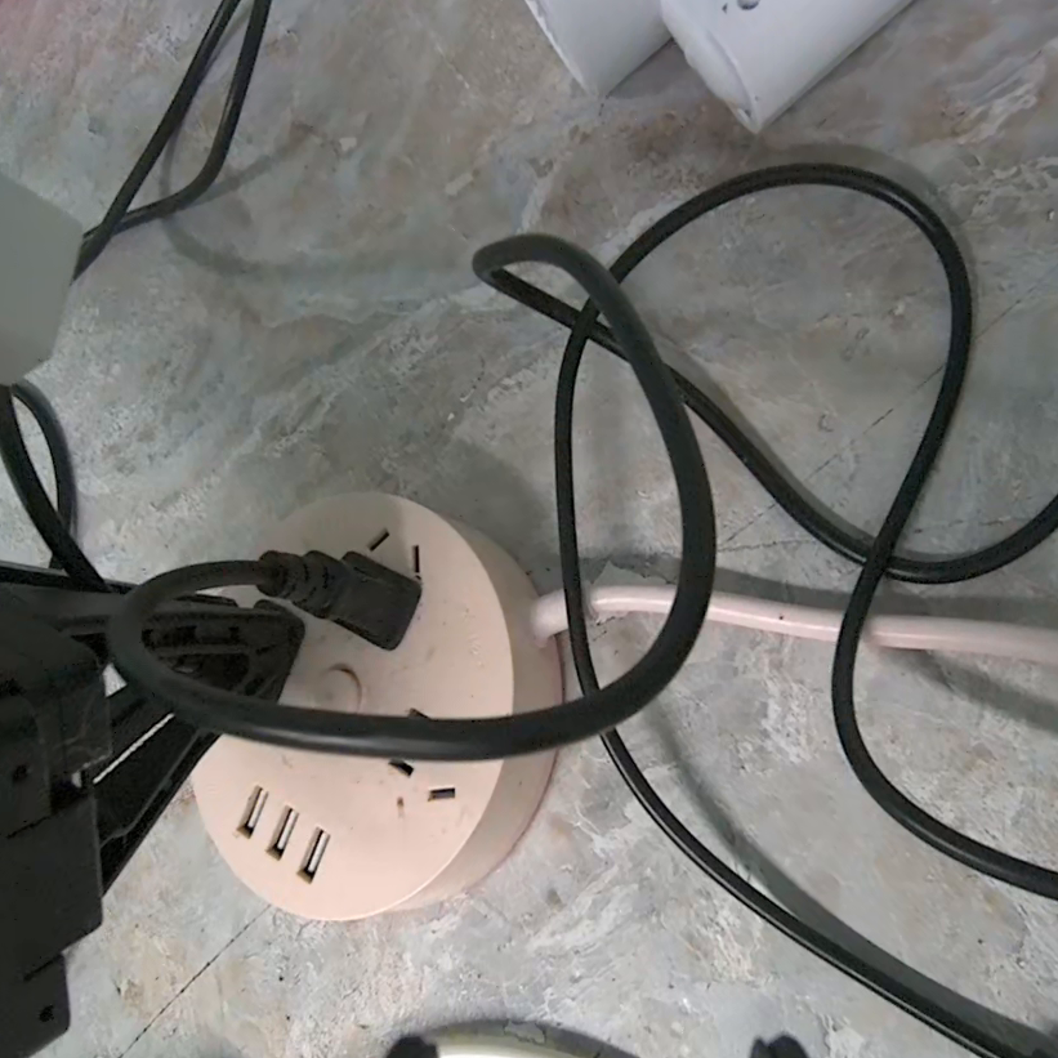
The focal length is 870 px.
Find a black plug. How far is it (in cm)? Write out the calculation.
Pixel: (360, 594)
Opposite edges: (267, 553), (412, 618)
Size in pixels = √((412 − 267)² + (618 − 553)²) = 159 px
True size ≈ 4.0 cm
Distance = focal length × true size / size in pixels = 870 × 4.0 / 159 = 21.9 cm
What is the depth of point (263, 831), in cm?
23.8
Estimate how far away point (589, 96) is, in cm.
27.4
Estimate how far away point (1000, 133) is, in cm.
22.3
